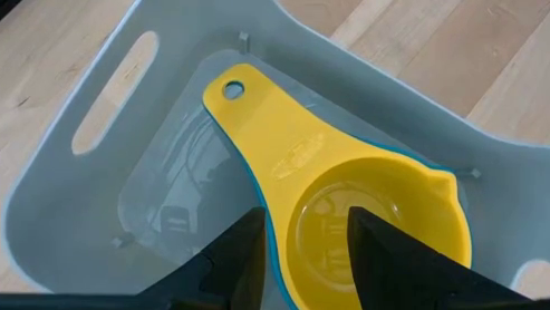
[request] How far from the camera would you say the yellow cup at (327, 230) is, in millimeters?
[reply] It's about 179 millimeters away.
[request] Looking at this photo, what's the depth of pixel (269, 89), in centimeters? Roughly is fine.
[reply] Roughly 16 centimeters.
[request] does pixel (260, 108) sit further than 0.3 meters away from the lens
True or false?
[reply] False.
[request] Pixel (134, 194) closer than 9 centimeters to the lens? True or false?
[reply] False.
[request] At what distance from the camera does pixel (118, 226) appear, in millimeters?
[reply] 192 millimeters from the camera.
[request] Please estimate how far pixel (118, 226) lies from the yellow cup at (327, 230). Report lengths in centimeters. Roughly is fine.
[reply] ~11 centimeters
